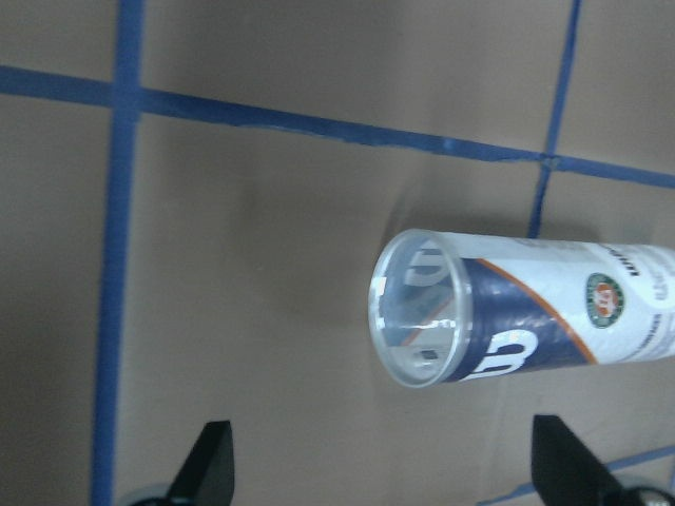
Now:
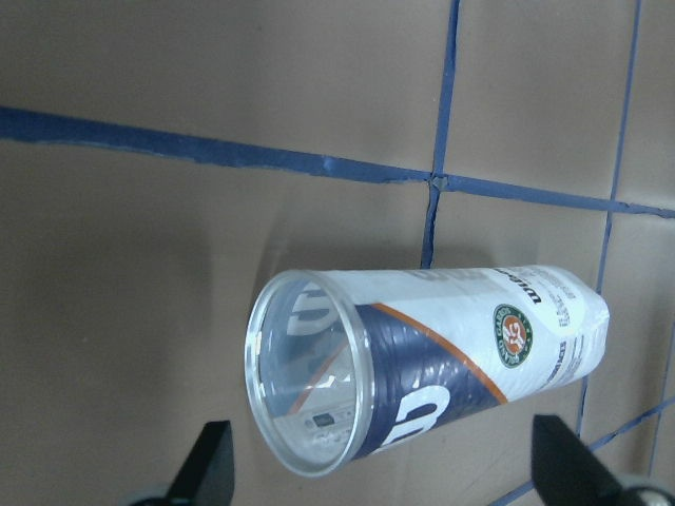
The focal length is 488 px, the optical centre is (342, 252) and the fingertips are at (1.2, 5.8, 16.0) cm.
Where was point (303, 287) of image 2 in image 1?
[421, 244]
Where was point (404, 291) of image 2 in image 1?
[505, 252]
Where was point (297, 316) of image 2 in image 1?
[414, 270]
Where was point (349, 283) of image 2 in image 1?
[459, 241]
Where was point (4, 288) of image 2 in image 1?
[211, 227]
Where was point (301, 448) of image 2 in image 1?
[408, 368]
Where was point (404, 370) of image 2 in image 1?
[498, 313]
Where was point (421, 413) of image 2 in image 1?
[510, 351]
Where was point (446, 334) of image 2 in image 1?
[538, 290]
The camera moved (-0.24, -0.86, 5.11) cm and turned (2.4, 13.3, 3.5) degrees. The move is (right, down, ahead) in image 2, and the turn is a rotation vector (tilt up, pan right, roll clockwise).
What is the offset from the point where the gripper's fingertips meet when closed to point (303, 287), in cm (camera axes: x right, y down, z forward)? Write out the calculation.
Same point in image 1: (421, 244)
Lens distortion: small
With the camera's turn undone = (421, 244) rotated by (-2.4, -13.3, -3.5) degrees = (307, 263)
Shift in y = 263 - 287 = -24 px
Pixels from centre = 263 - 252 = 11 px
Depth = (focal length × move down - pixels from centre × move ahead) / shift = (488 × (-0.86) - 11 × 5.11) / (-24) = (-419.68 - 56.21) / (-24) = -475.89 / (-24) = 19.8 cm
Right of the camera = (x - centre x) × depth / focal length = (303 - 342) × 19.8 / 488 = -1.6 cm
Down from the camera = (y - centre y) × depth / focal length = (287 - 252) × 19.8 / 488 = 1.4 cm
Offset = (right, down, depth) - fingertips = (-1.6, 1.4, 19.8) - (1.2, 5.8, 16.0) = (-2.8, -4.4, 3.8) cm
Between the fingers? no
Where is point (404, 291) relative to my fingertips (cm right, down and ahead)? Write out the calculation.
Same point in image 1: (505, 252)
Lens distortion: small
With the camera's turn undone = (505, 252) rotated by (-2.4, -13.3, -3.5) degrees = (387, 266)
Shift in y = 266 - 291 = -25 px
Pixels from centre = 266 - 252 = 14 px
Depth = (focal length × move down - pixels from centre × move ahead) / shift = (488 × (-0.86) - 14 × 5.11) / (-25) = (-419.68 - 71.54) / (-25) = -491.22 / (-25) = 19.6 cm
Right of the camera = (x - centre x) × depth / focal length = (404 - 342) × 19.6 / 488 = 2.5 cm
Down from the camera = (y - centre y) × depth / focal length = (291 - 252) × 19.6 / 488 = 1.6 cm
Offset = (right, down, depth) - fingertips = (2.5, 1.6, 19.6) - (1.2, 5.8, 16.0) = (1.3, -4.2, 3.6) cm
Between the fingers? no
